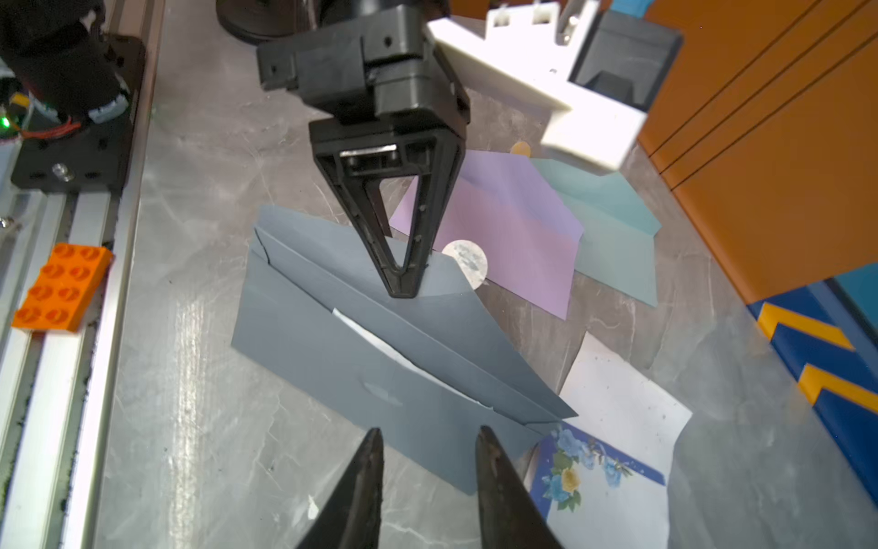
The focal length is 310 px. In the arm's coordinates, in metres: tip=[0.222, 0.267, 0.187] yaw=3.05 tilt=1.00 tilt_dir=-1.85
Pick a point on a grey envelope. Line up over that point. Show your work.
Grey envelope: at (312, 273)
Where the gripper would land: (369, 449)
Error right in the image ≈ -0.054 m
Error up in the image ≈ 0.083 m
Image right, in the arm's axes = (cos(yaw), sin(yaw)) = (cos(3.05), sin(3.05)) = (-0.996, 0.091)
Image up, in the arm's axes = (-sin(yaw), cos(yaw)) = (-0.091, -0.996)
Move = error right · image right + error up · image up = -0.054 · (-0.996, 0.091) + 0.083 · (-0.091, -0.996) = (0.046, -0.088) m
Goal = tip + move = (0.222, 0.267) + (0.046, -0.088) = (0.268, 0.179) m
Length of the move = √(0.046² + (-0.088)²) = 0.099 m
Already lined up (within 0.02 m)? 0.099 ≥ 0.02, so no
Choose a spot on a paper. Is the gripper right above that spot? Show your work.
Paper: at (599, 492)
Where the gripper would land: (369, 449)
Error right in the image ≈ 0.207 m
Error up in the image ≈ -0.030 m
Image right, in the arm's axes = (cos(yaw), sin(yaw)) = (cos(3.05), sin(3.05)) = (-0.996, 0.091)
Image up, in the arm's axes = (-sin(yaw), cos(yaw)) = (-0.091, -0.996)
Move = error right · image right + error up · image up = 0.207 · (-0.996, 0.091) + (-0.030) · (-0.091, -0.996) = (-0.203, 0.049) m
Goal = tip + move = (0.222, 0.267) + (-0.203, 0.049) = (0.019, 0.316) m
Length of the move = √((-0.203)² + 0.049²) = 0.209 m
Lined up (within 0.02 m)? 0.209 ≥ 0.02, so no
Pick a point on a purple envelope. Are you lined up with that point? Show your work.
Purple envelope: at (507, 212)
Where the gripper would land: (369, 449)
Error right in the image ≈ 0.147 m
Error up in the image ≈ 0.247 m
Image right, in the arm's axes = (cos(yaw), sin(yaw)) = (cos(3.05), sin(3.05)) = (-0.996, 0.091)
Image up, in the arm's axes = (-sin(yaw), cos(yaw)) = (-0.091, -0.996)
Move = error right · image right + error up · image up = 0.147 · (-0.996, 0.091) + 0.247 · (-0.091, -0.996) = (-0.169, -0.233) m
Goal = tip + move = (0.222, 0.267) + (-0.169, -0.233) = (0.053, 0.034) m
Length of the move = √((-0.169)² + (-0.233)²) = 0.288 m
Lined up (within 0.02 m)? 0.288 ≥ 0.02, so no
